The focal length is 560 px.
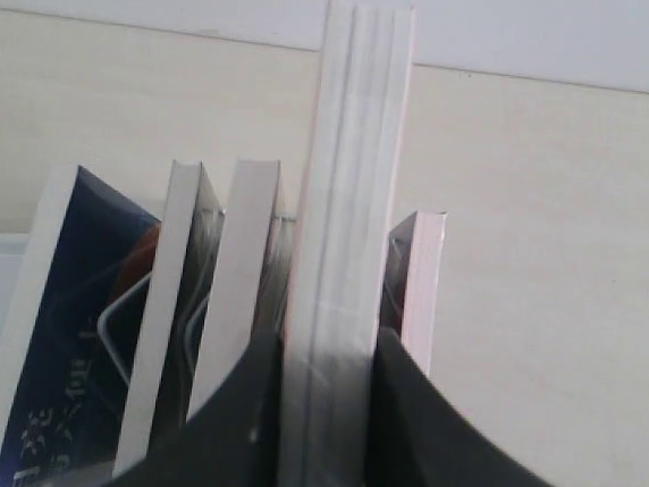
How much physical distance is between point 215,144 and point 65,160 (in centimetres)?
11.8

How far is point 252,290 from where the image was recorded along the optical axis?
0.696ft

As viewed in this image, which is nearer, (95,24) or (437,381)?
(437,381)

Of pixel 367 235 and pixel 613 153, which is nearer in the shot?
pixel 367 235

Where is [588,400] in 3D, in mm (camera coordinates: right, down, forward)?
(187, 111, 404)

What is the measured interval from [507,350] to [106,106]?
365 millimetres

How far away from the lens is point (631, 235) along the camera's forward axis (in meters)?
0.43

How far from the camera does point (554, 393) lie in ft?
1.33

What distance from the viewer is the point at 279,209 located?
229mm

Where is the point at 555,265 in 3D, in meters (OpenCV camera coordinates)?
(0.174, 0.016, 0.424)

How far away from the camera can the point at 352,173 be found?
9.9cm

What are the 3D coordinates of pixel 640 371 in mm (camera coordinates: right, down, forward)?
(226, 92, 408)

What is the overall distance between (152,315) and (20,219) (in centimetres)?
28.3

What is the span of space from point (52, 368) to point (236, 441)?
18.1cm

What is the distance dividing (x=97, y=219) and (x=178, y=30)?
27.9 centimetres

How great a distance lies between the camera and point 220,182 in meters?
0.44

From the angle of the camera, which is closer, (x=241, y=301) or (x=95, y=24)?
(x=241, y=301)

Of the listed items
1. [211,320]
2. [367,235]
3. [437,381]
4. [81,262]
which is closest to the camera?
[367,235]

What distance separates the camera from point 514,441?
1.310ft

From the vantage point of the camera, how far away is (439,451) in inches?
2.85

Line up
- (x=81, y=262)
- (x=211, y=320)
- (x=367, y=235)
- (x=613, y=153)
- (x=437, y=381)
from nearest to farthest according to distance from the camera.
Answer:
(x=367, y=235)
(x=211, y=320)
(x=81, y=262)
(x=437, y=381)
(x=613, y=153)

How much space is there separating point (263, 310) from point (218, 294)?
22mm

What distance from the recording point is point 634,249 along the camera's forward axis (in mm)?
426
